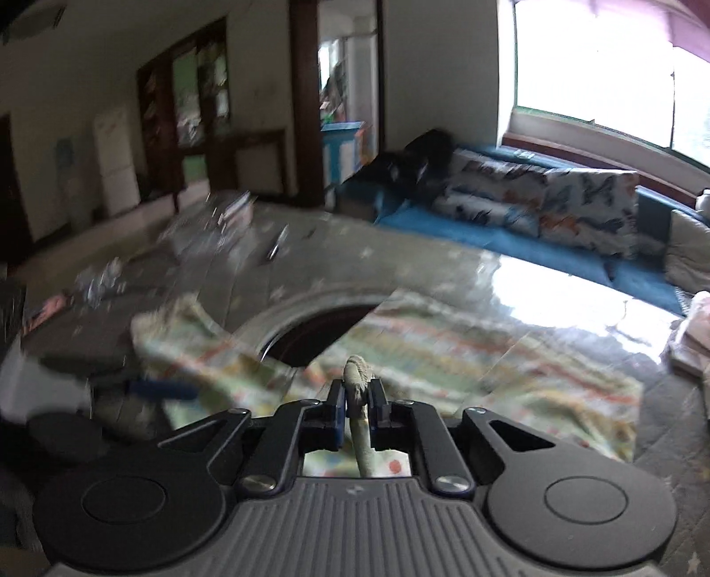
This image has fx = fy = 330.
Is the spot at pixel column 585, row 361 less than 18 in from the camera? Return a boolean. True
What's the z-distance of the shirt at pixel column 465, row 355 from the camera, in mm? 333 mm.
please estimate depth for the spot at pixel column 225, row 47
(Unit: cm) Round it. 227 cm.
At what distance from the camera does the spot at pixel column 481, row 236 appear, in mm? 1428 mm.
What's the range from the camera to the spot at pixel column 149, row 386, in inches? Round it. 8 in.
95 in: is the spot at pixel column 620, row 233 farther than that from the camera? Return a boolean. False
